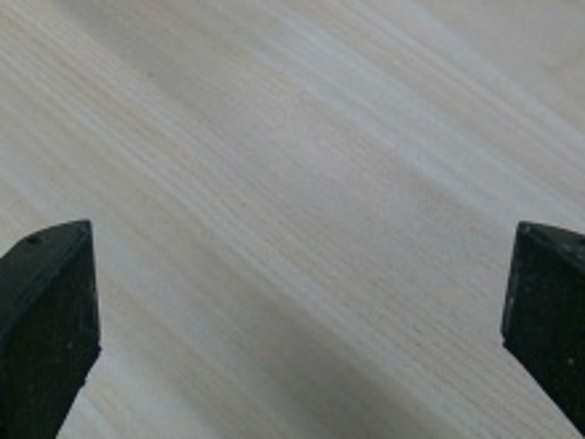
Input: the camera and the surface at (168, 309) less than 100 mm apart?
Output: no
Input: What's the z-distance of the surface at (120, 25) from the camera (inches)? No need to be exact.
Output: It's roughly 7 in from the lens.
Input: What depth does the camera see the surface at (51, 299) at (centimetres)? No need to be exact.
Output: Around 8 cm.
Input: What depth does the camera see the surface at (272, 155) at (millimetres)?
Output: That's 174 mm.
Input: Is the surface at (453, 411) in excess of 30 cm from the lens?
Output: no
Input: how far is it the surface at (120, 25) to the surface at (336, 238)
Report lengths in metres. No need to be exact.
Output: Roughly 0.10 m in a straight line.
